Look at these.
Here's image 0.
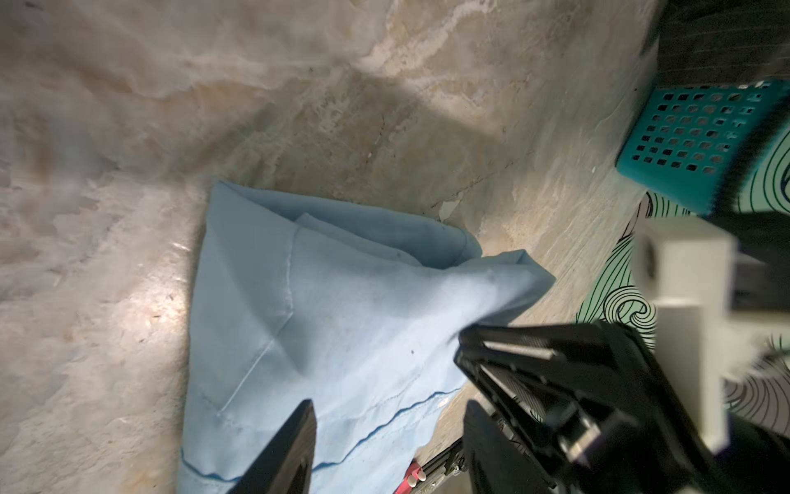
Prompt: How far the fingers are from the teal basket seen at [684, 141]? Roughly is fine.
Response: 42 centimetres

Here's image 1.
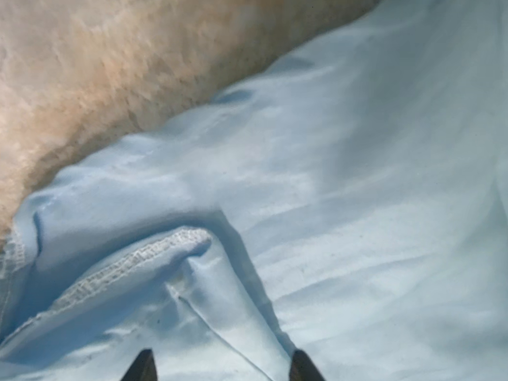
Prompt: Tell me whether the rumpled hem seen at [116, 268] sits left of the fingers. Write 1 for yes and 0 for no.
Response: 1

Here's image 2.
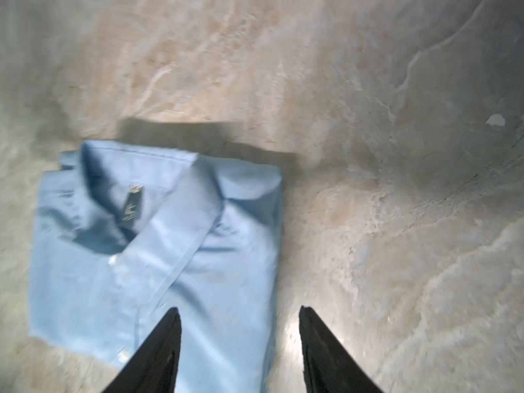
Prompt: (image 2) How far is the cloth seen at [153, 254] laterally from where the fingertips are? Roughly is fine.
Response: Left 7 centimetres

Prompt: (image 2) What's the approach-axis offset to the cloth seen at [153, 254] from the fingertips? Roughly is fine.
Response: 8 centimetres

